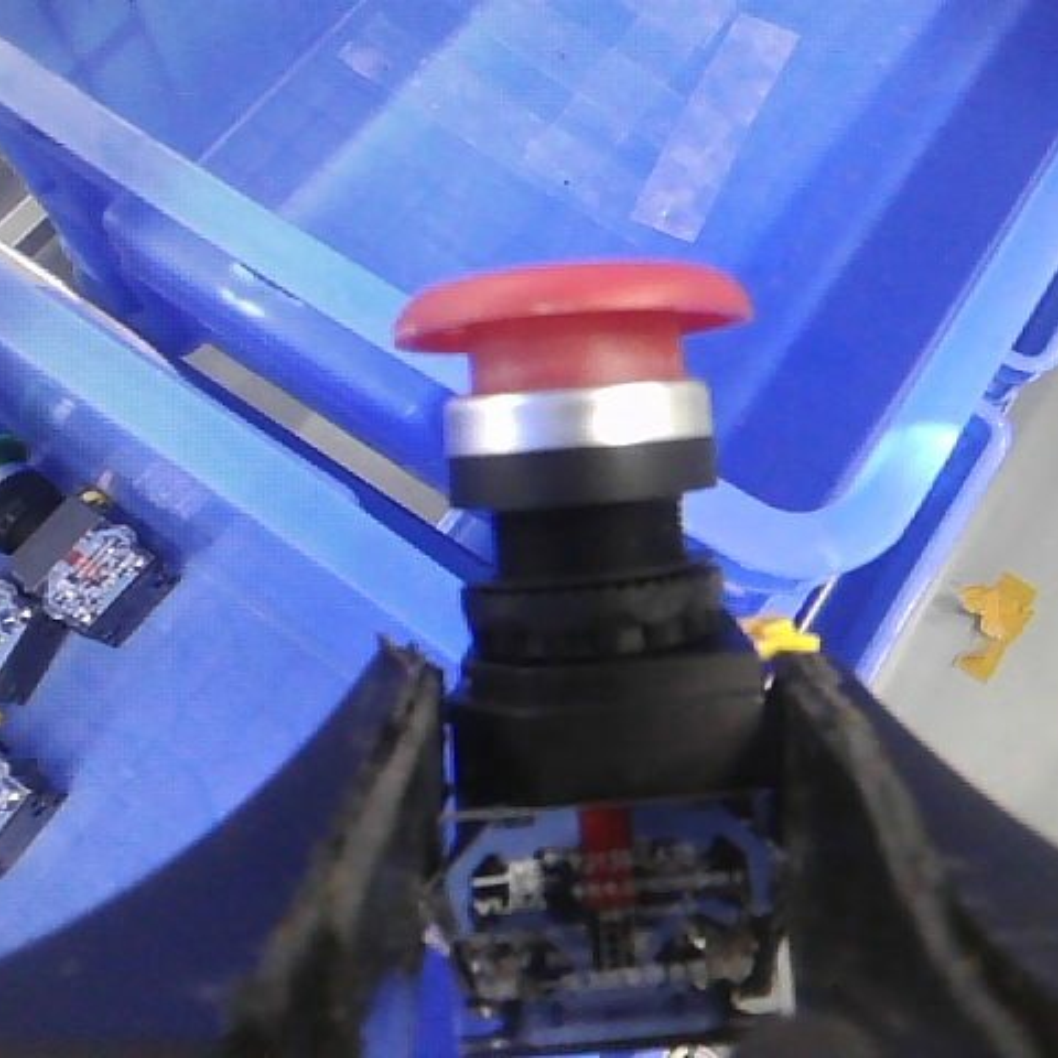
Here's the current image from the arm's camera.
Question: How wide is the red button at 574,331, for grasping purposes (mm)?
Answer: 12

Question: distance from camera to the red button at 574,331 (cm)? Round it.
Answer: 11

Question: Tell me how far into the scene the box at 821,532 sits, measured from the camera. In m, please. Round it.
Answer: 0.24

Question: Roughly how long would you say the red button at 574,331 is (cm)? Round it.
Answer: 4

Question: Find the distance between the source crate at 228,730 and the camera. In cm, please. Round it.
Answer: 37

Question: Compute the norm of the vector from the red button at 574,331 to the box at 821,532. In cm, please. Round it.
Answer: 15

